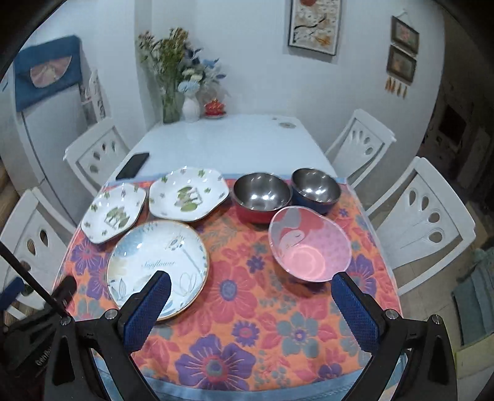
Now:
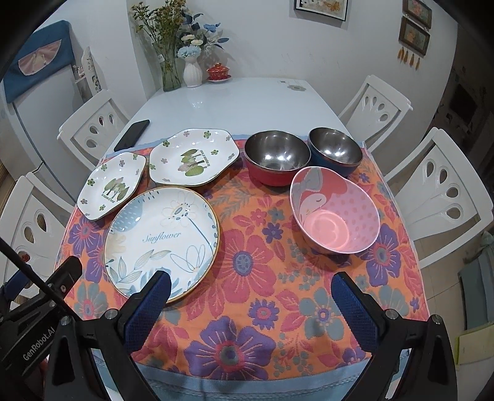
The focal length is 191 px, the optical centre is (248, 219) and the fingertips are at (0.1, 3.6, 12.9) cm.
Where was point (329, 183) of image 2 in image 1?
[307, 220]
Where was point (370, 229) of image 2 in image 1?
[343, 260]
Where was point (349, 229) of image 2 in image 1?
[325, 260]
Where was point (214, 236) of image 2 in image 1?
[204, 266]
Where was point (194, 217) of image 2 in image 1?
[188, 248]
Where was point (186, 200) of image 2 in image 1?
[180, 234]
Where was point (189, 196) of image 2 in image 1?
[183, 230]
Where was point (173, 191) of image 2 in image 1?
[170, 224]
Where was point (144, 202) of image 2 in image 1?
[144, 232]
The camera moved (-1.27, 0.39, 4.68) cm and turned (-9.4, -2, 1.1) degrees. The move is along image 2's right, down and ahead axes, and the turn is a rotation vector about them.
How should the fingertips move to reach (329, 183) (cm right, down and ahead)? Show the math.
In image 1: (307, 220)
Lens distortion: too large to triangulate
Depth ≈ 29.0 cm
Right of the camera ≈ 13.3 cm
Down from the camera ≈ -5.9 cm
From the fingertips = (right, down, depth) − fingertips = (13.3, -5.9, 29.0) − (0.1, 3.6, 12.9) = (13.2, -9.5, 16.1) cm
Between the fingers? no
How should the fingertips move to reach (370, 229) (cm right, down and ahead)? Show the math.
In image 1: (343, 260)
Lens distortion: too large to triangulate
Depth ≈ 24.4 cm
Right of the camera ≈ 18.3 cm
Down from the camera ≈ 1.5 cm
From the fingertips = (right, down, depth) − fingertips = (18.3, 1.5, 24.4) − (0.1, 3.6, 12.9) = (18.2, -2.1, 11.5) cm
Between the fingers? no
